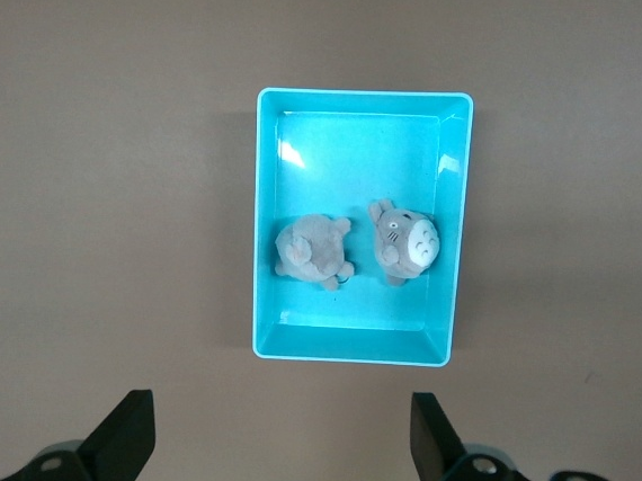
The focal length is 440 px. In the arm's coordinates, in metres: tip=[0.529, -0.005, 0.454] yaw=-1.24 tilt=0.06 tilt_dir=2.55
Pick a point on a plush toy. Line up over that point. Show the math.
Plush toy: at (310, 245)
Spot straight below the gripper: (315, 263)
Offset right in the picture ≈ -0.007 m
Offset up in the picture ≈ 0.025 m
Picture right, in the arm's axes = (cos(yaw), sin(yaw)) = (cos(-1.24), sin(-1.24)) = (0.325, -0.946)
Picture up, in the arm's axes = (-sin(yaw), cos(yaw)) = (0.946, 0.325)
Move = offset right × picture right + offset up × picture up = -0.007 × (0.325, -0.946) + 0.025 × (0.946, 0.325) = (0.021, 0.015) m
New position = tip + move = (0.529, -0.005) + (0.021, 0.015) = (0.550, 0.010) m
Length of the move = √(0.021² + 0.015²) = 0.026 m
Lined up before the move (within 0.02 m)? 0.026 ≥ 0.02, so no
